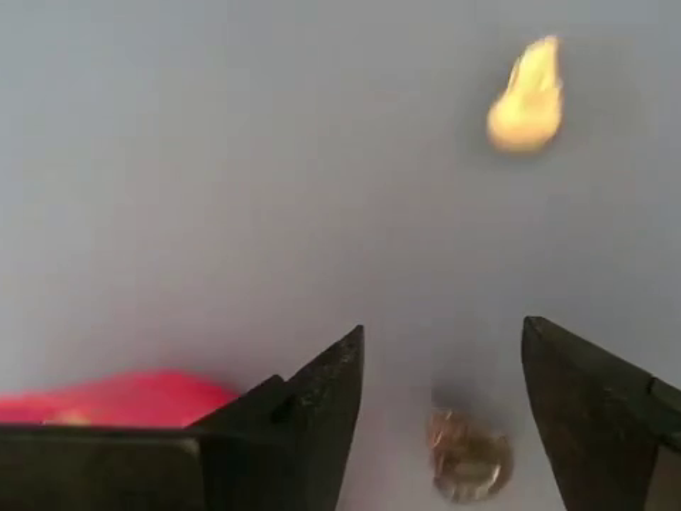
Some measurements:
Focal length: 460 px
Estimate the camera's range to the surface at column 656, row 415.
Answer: ~5.7 centimeters
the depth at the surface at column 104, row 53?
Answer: ~13.6 centimeters
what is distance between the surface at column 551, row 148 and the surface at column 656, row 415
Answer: ~6.9 centimeters
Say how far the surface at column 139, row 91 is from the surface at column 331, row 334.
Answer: ~8.6 centimeters
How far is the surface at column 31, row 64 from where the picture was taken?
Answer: ~14.2 centimeters
